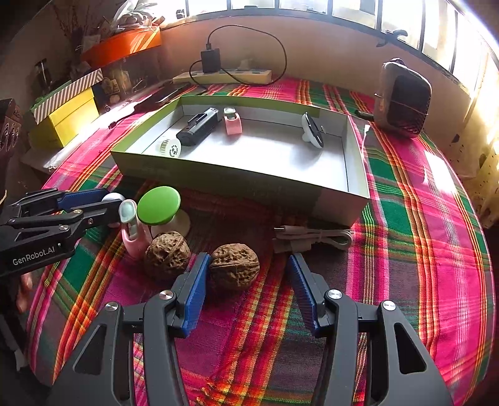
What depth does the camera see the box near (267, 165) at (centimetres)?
18.6 cm.
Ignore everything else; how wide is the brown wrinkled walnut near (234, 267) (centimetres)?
2.8 cm.
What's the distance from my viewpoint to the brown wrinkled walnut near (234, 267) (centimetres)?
10.3 cm.
